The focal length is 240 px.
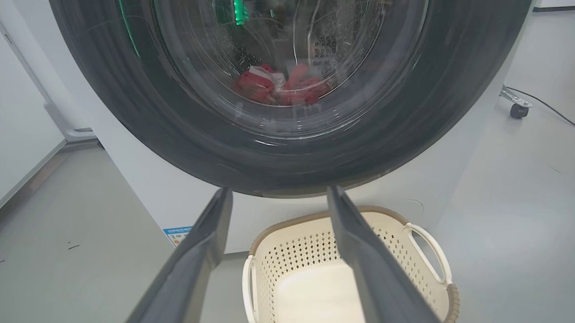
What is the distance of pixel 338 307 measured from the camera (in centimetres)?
43.2

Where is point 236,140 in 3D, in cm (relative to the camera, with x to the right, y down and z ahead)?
(-6.7, -2.7, 31.8)

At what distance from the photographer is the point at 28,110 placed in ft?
2.44

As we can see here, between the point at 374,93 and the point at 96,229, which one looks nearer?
the point at 374,93

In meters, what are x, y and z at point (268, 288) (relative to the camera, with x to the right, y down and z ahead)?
(-0.033, 0.221, 0.425)

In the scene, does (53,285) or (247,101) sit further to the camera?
(53,285)

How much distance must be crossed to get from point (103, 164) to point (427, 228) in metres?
1.03

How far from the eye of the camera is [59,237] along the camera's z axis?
2.007 feet

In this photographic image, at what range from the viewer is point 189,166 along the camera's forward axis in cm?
31.7

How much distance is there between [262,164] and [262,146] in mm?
25

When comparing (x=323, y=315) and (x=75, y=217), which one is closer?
(x=323, y=315)

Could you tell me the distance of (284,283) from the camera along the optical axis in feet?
1.52

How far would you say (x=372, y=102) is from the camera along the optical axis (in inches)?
12.71

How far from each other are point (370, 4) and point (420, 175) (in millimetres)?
271

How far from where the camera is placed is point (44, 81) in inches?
30.41

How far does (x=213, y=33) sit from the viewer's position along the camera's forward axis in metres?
0.30

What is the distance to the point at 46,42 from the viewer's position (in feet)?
0.73

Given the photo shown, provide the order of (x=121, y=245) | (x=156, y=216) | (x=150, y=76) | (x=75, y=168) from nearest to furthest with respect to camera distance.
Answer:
(x=150, y=76) < (x=156, y=216) < (x=121, y=245) < (x=75, y=168)

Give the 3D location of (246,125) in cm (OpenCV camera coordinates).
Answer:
(-5.6, -4.8, 32.9)

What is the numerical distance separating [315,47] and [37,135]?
1.02m

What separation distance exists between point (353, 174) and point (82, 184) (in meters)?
0.90

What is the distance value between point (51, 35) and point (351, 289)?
0.56 m

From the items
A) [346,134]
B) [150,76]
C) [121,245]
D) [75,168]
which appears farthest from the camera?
[75,168]
